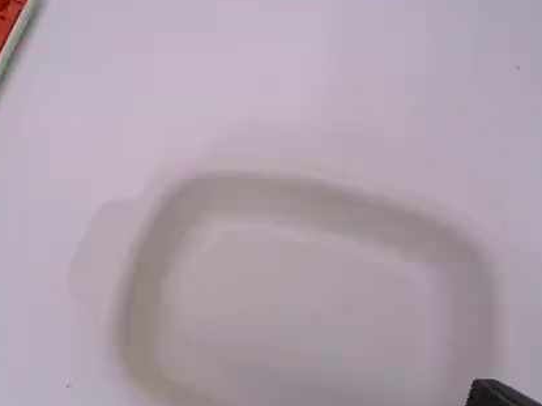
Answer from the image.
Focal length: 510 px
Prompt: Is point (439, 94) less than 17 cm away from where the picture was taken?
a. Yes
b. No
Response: b

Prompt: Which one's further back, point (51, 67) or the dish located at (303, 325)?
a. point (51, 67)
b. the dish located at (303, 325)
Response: a

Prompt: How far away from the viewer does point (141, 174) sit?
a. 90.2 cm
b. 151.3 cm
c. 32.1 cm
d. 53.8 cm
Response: c

